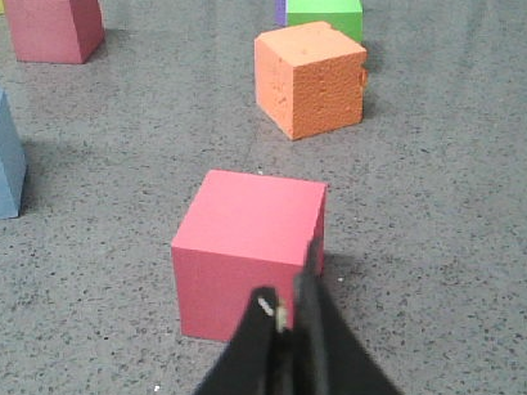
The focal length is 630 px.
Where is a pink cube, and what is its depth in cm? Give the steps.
Location: (53, 8)
Opposite edges: (7, 18), (100, 18)
Apparent size = 100 − 7 = 93 px
Actual size ≈ 8.2 cm
Depth = focal length × actual size / apparent size = 630 × 8.2 / 93 = 55.5 cm
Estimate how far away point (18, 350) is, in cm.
31.0
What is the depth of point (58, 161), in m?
0.444
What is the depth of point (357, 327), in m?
0.320
